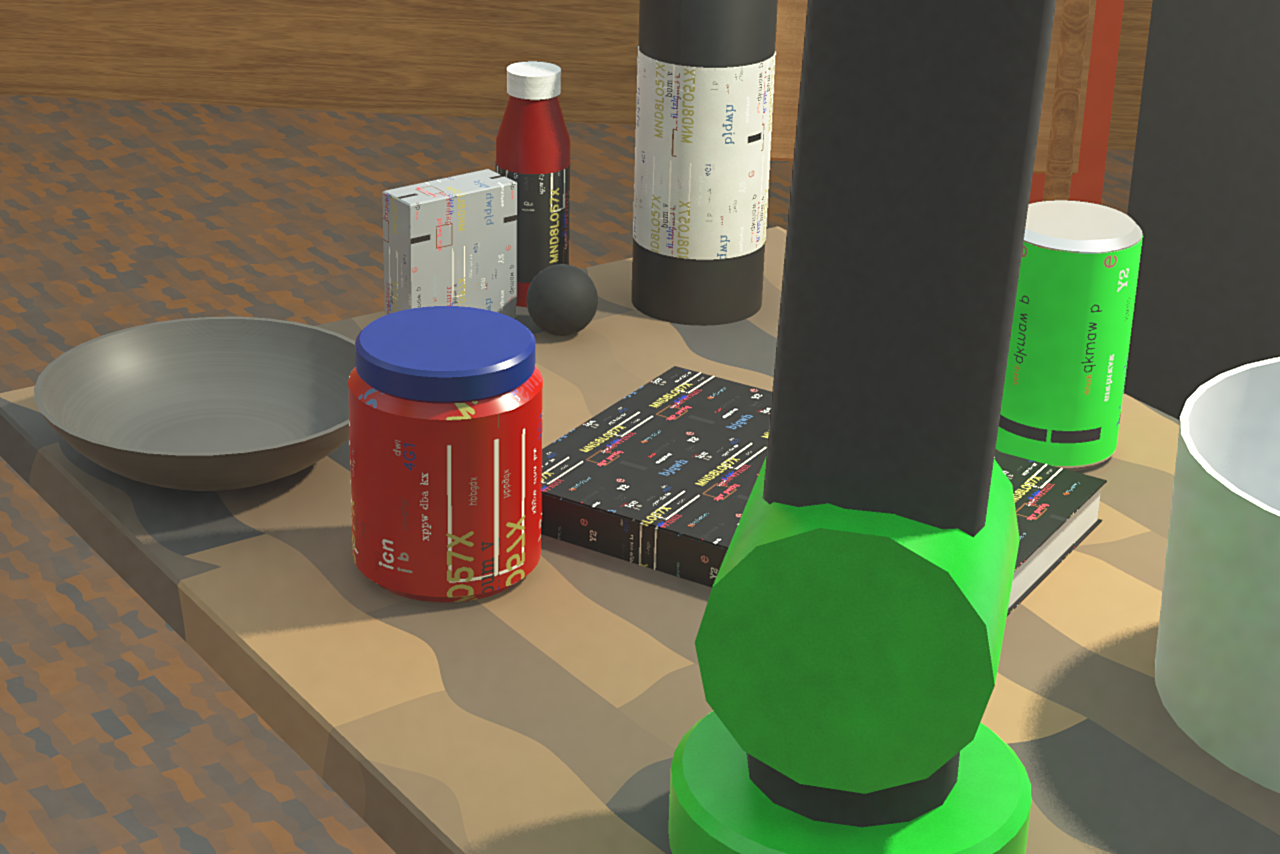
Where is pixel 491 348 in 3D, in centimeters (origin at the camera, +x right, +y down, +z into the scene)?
(-6.4, -3.4, 101.9)

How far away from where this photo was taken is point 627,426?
3.815 ft

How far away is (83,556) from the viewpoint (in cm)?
292.1

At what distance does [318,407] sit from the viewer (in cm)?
119.8

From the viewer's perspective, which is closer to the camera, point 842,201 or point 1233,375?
point 842,201

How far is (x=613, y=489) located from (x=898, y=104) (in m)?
0.407

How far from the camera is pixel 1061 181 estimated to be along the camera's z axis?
8.413 ft

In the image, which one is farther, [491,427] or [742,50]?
[742,50]

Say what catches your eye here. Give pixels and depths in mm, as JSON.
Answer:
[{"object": "bottle", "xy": [536, 168], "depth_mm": 1327}, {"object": "ball", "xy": [562, 300], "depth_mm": 1299}]

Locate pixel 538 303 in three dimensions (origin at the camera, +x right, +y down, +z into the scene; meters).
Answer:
(-0.056, -0.068, 1.304)

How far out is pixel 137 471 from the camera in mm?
1096

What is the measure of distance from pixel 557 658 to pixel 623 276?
0.452 metres

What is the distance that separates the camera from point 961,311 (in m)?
0.753

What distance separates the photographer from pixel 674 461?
1128 millimetres

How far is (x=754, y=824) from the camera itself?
830 mm

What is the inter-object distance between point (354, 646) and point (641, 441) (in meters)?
0.206

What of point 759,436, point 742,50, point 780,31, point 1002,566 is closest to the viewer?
point 1002,566

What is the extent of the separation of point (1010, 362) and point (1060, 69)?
141.9cm
